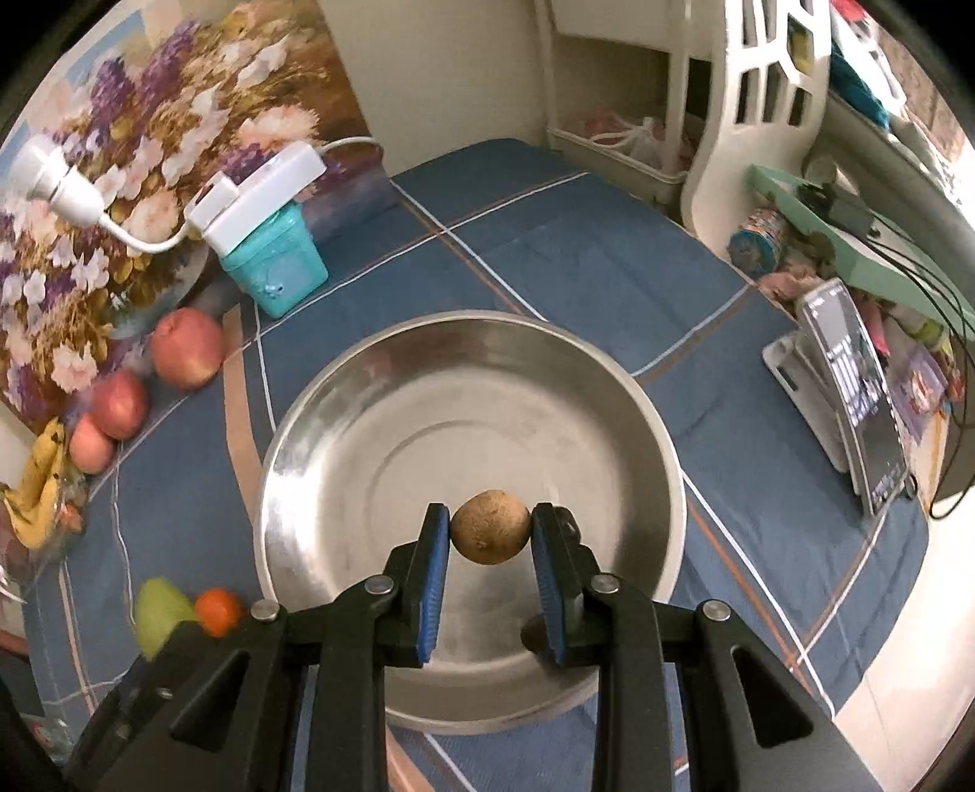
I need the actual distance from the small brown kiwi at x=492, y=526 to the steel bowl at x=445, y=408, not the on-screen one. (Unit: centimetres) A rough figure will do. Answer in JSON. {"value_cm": 13}
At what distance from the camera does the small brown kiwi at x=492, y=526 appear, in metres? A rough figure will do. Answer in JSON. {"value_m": 0.11}
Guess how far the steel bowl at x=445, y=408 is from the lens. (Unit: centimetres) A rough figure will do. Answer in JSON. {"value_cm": 24}
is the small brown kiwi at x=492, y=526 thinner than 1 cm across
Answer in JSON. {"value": false}
